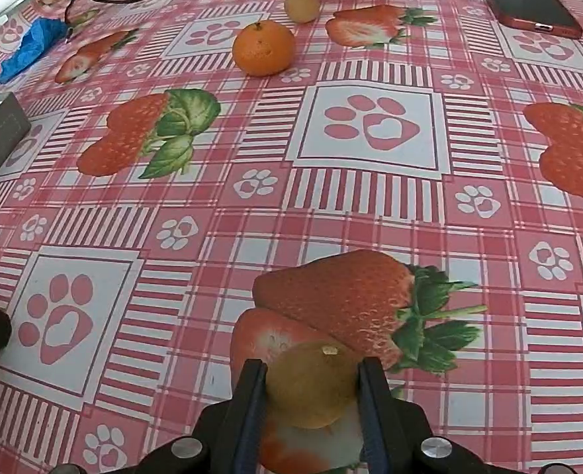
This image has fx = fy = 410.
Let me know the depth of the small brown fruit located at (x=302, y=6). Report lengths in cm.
26.8 cm
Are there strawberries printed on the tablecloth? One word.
Yes
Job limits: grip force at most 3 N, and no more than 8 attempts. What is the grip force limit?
At most 3 N
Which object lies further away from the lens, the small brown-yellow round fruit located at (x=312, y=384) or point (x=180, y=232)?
Point (x=180, y=232)
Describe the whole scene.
A dark two-fingered gripper is around a small, round, brownish-yellow object on a table. The red and white tablecloth is printed with strawberries, paw prints and stripes. Farther back are an orange fruit, another small round yellowish object, and a few partly visible items at the edges.
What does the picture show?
A robot-style gripper is positioned around a small round brownish-yellow object on a red and white patterned tablecloth.
